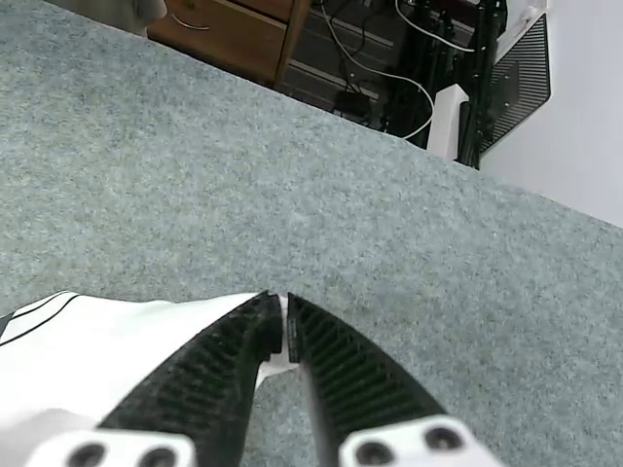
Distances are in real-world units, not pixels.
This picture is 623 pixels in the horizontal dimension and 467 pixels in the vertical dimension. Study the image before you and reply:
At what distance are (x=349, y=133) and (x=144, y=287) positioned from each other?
20.6 centimetres

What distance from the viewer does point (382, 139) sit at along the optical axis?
384mm

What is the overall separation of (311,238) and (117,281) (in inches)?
5.49

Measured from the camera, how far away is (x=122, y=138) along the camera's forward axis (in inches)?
13.33

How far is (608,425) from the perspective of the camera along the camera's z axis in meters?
0.331

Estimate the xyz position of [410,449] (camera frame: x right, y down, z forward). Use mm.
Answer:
(18, 38, 75)

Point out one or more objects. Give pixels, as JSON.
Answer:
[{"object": "white hem", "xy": [117, 359]}]

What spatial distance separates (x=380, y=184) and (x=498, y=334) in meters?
0.148

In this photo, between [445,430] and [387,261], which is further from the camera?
[387,261]

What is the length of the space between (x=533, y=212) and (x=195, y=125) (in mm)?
298

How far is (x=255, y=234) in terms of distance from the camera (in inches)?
12.99

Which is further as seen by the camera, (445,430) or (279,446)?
(279,446)

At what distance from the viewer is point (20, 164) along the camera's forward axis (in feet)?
1.043

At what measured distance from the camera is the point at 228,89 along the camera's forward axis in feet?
1.215

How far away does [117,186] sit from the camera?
32.4 cm

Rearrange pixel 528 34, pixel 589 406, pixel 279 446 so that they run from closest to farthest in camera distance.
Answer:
pixel 279 446
pixel 589 406
pixel 528 34

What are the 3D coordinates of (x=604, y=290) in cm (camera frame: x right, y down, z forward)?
(25.2, 5.3, 37.4)

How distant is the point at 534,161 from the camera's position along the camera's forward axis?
2.537ft
